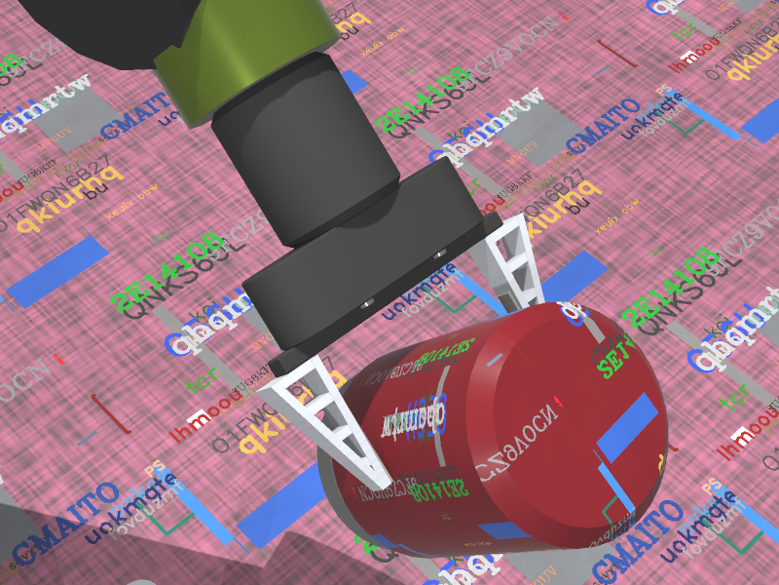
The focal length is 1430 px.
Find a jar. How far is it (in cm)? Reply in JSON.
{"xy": [505, 438], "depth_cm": 42.7}
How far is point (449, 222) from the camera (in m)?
0.484
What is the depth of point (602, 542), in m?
0.443
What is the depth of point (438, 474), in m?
0.446
